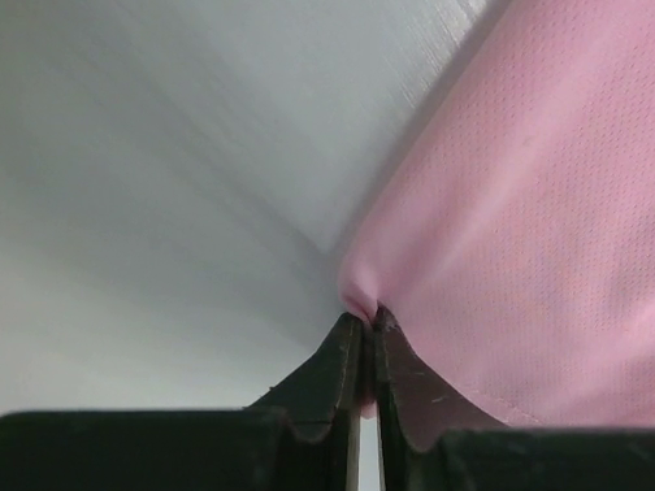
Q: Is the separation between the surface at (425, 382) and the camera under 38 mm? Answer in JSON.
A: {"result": false}
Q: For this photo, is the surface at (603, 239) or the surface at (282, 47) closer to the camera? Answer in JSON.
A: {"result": "surface at (282, 47)"}
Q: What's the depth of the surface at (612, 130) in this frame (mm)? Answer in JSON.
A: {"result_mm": 106}
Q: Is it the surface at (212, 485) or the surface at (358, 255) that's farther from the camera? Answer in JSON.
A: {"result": "surface at (358, 255)"}
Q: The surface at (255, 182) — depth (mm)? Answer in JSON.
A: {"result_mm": 119}
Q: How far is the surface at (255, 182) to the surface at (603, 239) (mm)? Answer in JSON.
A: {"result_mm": 87}
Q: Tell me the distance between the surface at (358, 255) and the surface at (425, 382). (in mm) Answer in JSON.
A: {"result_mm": 45}
